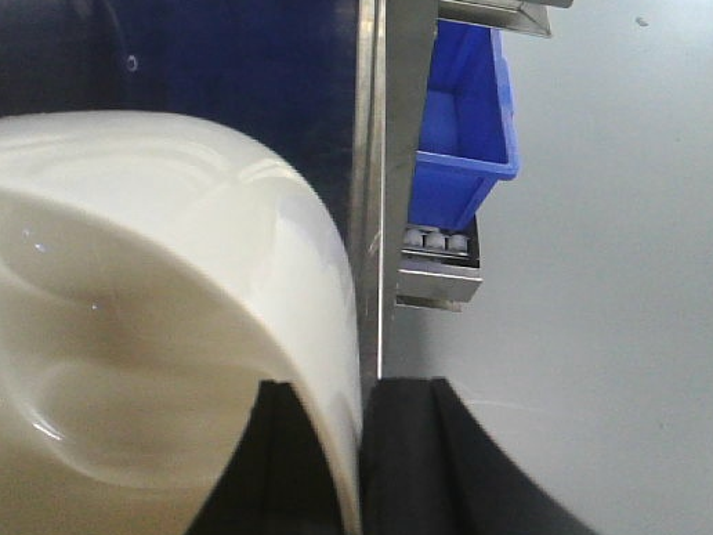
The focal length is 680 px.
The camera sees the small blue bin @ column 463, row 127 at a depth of 118.4 cm.
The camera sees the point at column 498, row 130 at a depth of 103.9 cm.
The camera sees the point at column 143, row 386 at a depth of 17.3 cm.
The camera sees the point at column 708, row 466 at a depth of 116.7 cm.
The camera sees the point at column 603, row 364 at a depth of 125.0 cm.
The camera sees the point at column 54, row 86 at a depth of 42.4 cm.
